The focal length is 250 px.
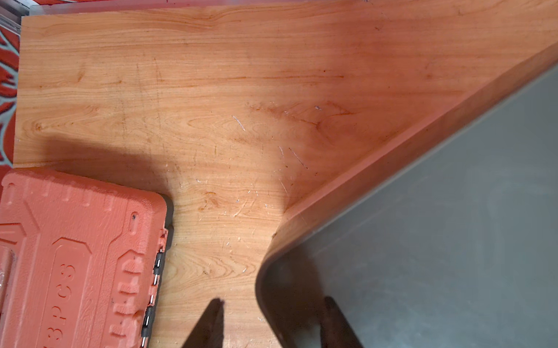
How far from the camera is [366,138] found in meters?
0.30

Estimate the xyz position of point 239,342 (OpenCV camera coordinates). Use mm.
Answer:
(-48, 194, 302)

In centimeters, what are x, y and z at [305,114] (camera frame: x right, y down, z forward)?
(3.3, -7.0, 30.9)

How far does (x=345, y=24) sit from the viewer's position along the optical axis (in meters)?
0.31

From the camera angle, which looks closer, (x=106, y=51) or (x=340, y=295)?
(x=340, y=295)

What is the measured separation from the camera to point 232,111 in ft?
1.03

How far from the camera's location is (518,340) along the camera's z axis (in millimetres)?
94

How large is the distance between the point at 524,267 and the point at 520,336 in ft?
0.08

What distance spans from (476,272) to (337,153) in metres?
0.22

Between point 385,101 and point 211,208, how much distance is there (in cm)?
24.8

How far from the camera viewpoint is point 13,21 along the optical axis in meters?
0.35

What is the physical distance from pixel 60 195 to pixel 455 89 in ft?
1.53

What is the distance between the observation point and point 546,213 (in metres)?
0.09

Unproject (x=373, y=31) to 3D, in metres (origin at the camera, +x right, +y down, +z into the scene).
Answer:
(0.117, -0.166, 0.308)

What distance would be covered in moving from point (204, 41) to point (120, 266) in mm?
273

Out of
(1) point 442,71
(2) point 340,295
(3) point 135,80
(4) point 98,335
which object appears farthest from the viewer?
(3) point 135,80

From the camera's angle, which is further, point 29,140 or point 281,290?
point 29,140

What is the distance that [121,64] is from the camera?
1.072 ft

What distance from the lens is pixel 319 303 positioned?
9.4 cm

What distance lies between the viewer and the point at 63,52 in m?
0.33

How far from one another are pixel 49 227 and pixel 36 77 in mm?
215

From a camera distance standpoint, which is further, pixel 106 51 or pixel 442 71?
pixel 106 51

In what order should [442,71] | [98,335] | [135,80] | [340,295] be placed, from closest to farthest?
[340,295]
[98,335]
[442,71]
[135,80]
